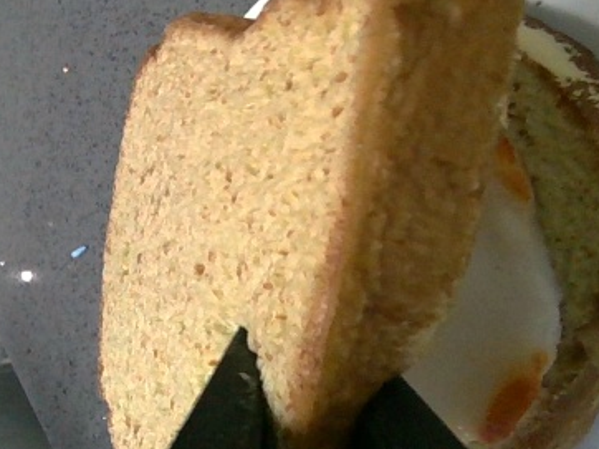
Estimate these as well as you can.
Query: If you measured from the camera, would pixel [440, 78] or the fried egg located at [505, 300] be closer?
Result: pixel [440, 78]
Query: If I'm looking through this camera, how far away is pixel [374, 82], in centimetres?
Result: 6.9
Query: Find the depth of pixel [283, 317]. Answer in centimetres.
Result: 8.0
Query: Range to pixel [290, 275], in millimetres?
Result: 79
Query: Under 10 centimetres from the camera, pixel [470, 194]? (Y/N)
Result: Y
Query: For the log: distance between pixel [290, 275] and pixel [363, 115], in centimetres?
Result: 2.1
